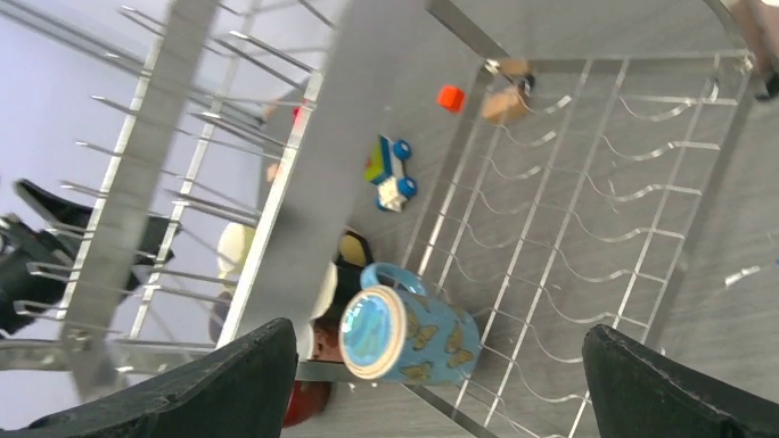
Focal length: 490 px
The blue mug at 409,335 is roughly 0.087 m across.
For the blue mug at 409,335 versus the handle at 378,269, closer to the camera is the blue mug.
The physical length of the blue mug at 409,335 comes to roughly 0.138 m.
